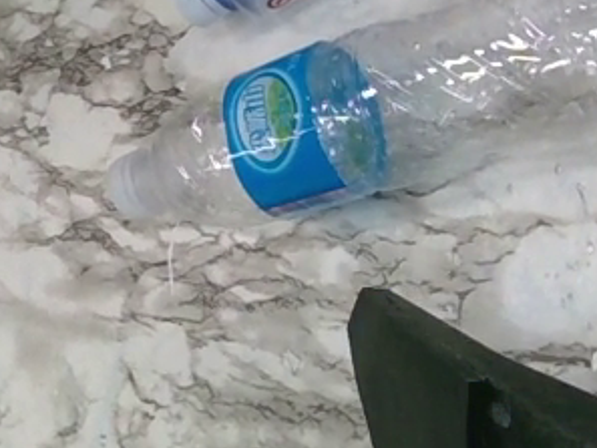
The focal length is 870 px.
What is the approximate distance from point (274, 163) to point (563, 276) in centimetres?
11.2

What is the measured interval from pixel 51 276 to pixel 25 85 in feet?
0.381

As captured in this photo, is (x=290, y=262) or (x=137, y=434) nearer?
(x=290, y=262)

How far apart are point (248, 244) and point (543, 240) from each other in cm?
12.8

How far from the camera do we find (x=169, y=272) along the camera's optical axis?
1.393 feet

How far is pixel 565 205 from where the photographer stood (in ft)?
1.118

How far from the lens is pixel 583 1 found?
31.5cm

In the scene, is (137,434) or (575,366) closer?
(575,366)

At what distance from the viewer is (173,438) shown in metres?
0.411

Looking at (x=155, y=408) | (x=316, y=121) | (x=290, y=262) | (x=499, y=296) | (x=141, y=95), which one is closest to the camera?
(x=316, y=121)

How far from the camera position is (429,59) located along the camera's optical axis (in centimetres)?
33.4

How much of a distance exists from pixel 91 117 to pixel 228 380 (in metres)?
0.163

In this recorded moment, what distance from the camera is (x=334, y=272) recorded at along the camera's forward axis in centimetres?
38.3

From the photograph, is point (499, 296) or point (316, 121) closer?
point (316, 121)

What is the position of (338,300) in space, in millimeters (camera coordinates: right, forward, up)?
(15, 379, -32)

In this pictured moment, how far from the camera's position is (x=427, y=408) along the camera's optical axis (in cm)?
11.8

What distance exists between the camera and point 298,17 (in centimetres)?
40.6

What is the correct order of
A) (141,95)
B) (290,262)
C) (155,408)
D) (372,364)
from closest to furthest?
(372,364) → (290,262) → (155,408) → (141,95)

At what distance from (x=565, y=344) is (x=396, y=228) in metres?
0.077

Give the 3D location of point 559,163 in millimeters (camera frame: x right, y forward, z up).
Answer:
(94, 343, 23)

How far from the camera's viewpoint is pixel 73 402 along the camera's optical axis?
1.460ft

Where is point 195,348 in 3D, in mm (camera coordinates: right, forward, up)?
(-49, 411, -59)

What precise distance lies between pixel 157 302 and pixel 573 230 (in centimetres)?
19.2
